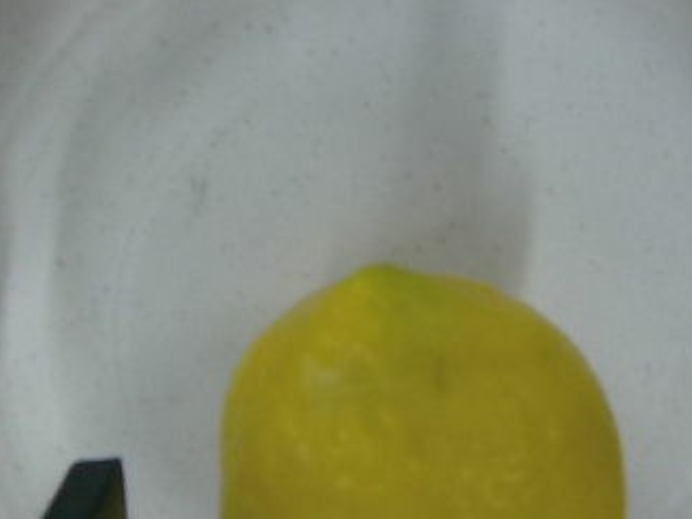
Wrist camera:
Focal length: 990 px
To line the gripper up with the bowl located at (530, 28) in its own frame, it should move 0.019 m to the right and 0.072 m up.
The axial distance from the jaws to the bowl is 0.018 m.
